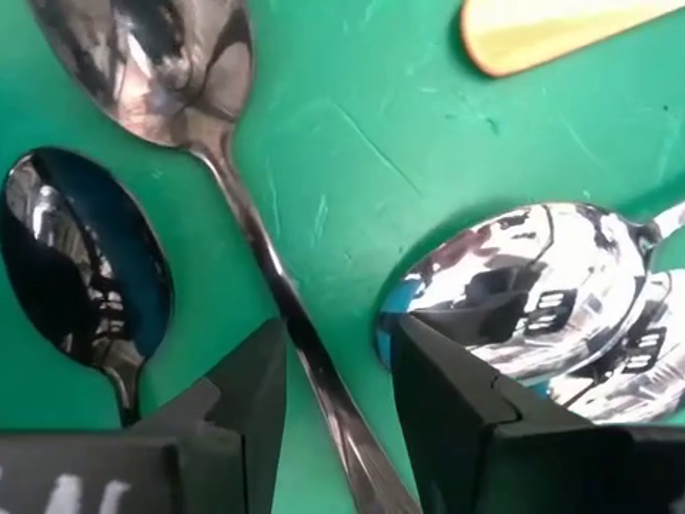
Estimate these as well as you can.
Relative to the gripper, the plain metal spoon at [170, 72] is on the left.
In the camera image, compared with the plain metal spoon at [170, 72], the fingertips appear lower.
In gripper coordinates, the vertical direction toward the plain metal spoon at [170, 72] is up.
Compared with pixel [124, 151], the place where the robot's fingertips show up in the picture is lower.
